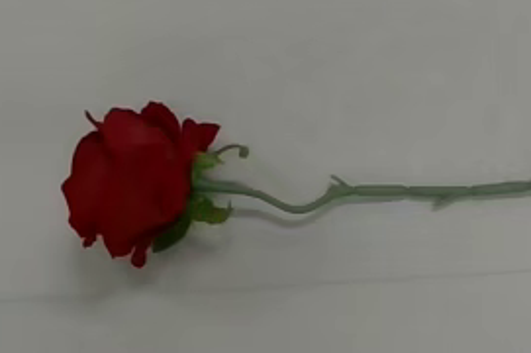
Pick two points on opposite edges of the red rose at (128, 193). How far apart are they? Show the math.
Actual size ~ 8.3 cm
Endpoints: (109, 251), (158, 104)
Size in the image = sqrt((158 - 109)**2 + (251 - 104)**2) = 155 px
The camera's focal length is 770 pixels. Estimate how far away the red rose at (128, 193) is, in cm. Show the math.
Depth = focal length * actual size / size in the image = 770 * 8.3 / 155 = 41.2 cm
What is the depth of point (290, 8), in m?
0.50
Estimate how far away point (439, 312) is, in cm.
39.0
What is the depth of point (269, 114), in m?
0.46
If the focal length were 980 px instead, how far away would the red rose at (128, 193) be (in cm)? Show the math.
Depth = focal length * actual size / size in the image = 980 * 8.3 / 155 = 52.5 cm
